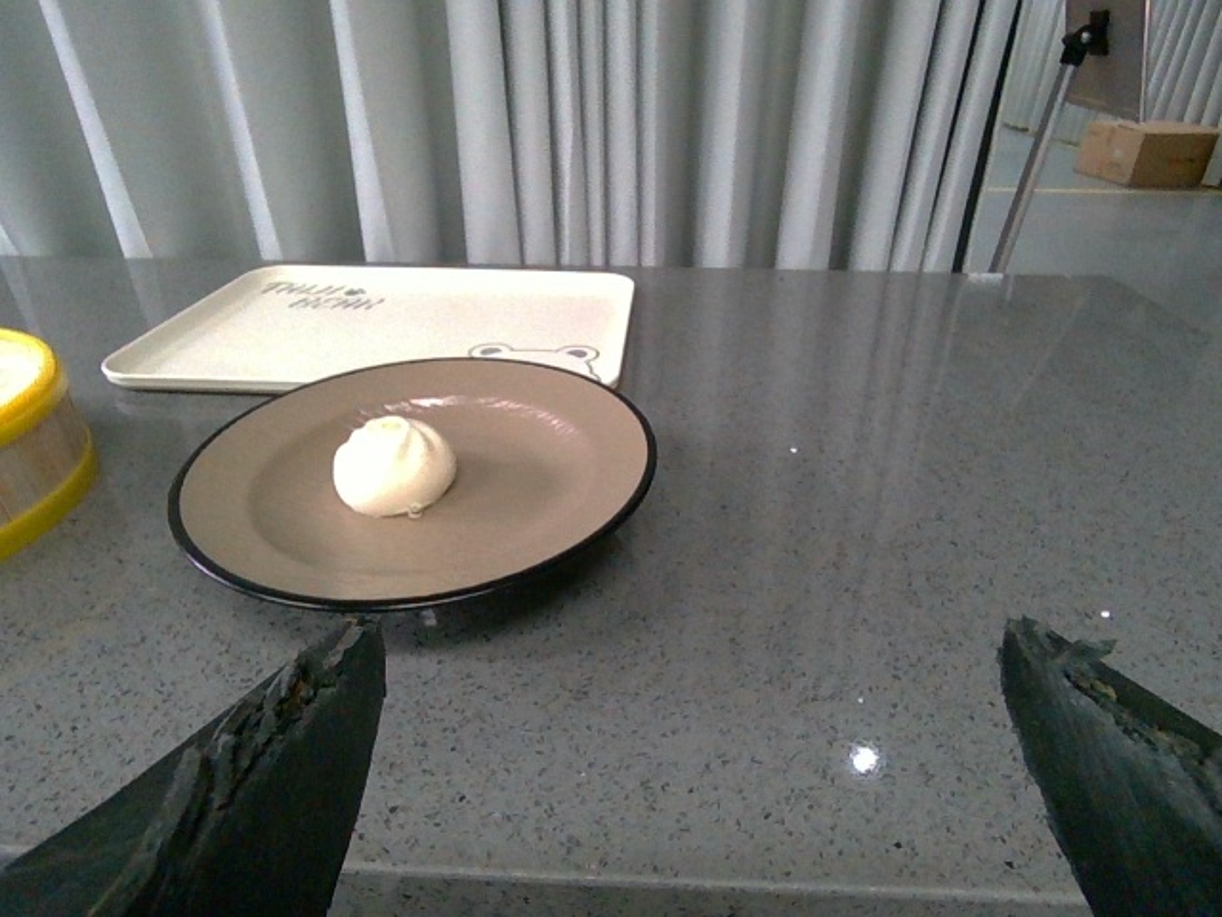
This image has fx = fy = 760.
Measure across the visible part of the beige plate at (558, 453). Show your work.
Real size ≈ 21.5 cm
Edges: (170, 524), (653, 444)
Apparent size = √((653 − 170)² + (524 − 444)²) = 490 px
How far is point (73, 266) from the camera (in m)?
0.82
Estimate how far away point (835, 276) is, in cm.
80.0
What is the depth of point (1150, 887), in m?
0.08
